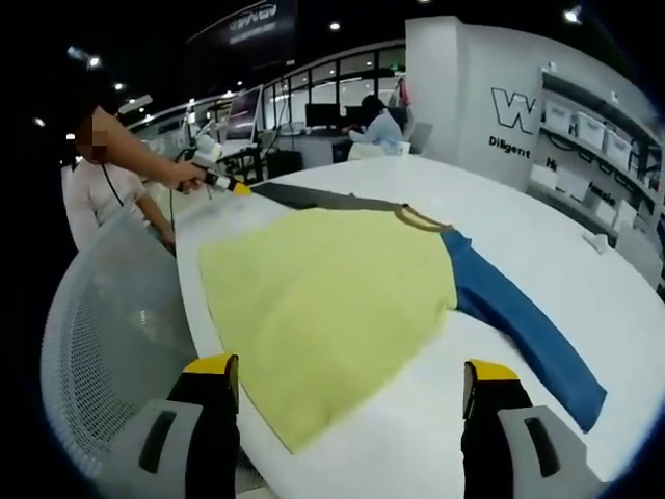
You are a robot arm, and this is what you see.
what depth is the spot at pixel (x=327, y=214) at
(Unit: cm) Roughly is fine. 45 cm
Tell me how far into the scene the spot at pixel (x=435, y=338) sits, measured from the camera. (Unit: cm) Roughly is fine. 22 cm
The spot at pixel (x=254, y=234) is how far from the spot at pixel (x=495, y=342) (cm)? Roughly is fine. 43 cm
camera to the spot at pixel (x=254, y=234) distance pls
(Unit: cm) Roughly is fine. 40 cm
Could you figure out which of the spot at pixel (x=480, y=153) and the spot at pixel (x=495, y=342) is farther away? the spot at pixel (x=480, y=153)
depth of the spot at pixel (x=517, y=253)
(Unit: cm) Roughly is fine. 35 cm
